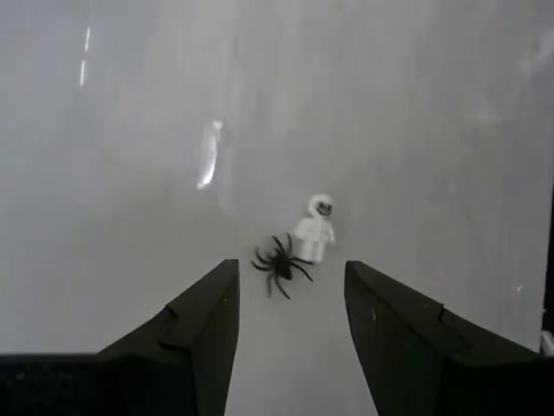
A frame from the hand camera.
Along the gripper's pointing direction, the black spider at column 279, row 266 lies ahead of the fingertips by 7.9 cm.
